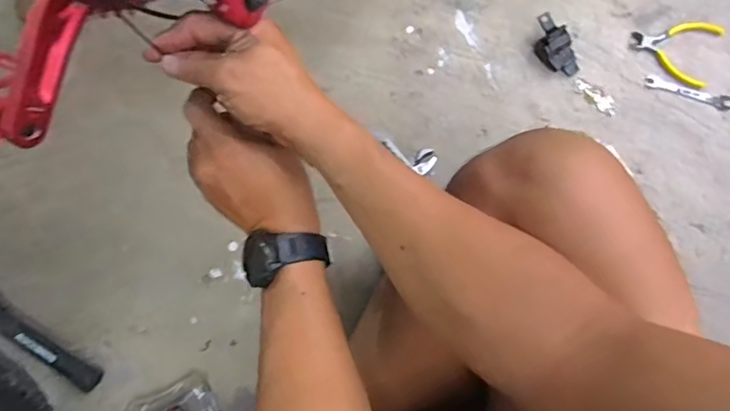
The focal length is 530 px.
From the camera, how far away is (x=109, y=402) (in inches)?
25.02

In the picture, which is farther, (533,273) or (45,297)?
(45,297)

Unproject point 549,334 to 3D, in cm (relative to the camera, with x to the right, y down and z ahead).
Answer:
(11.8, 8.1, 32.1)

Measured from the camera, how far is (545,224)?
385 millimetres

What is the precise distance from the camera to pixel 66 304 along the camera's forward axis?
67.0 cm

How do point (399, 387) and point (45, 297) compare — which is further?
point (45, 297)

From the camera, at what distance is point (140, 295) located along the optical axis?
0.667 metres

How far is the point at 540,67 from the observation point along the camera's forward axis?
0.672 m

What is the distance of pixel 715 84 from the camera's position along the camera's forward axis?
652mm

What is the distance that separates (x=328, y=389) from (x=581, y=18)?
0.578 meters

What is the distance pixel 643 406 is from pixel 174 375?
53.6 cm

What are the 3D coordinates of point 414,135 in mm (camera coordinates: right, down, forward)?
(66, -88, 666)

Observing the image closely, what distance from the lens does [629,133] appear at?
64.8 centimetres

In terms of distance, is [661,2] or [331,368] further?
[661,2]

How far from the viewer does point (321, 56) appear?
713 millimetres

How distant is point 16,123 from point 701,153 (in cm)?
72.9

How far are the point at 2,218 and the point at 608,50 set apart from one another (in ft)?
2.596

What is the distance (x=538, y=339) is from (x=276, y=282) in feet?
0.665

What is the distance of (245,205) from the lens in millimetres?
437

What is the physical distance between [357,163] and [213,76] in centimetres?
11.8

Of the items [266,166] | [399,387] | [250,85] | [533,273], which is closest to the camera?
[533,273]

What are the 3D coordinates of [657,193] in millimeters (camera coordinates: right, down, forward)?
(373, -16, 636)

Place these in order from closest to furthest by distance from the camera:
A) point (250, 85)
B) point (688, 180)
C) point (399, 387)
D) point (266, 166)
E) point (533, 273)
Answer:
1. point (533, 273)
2. point (250, 85)
3. point (266, 166)
4. point (399, 387)
5. point (688, 180)
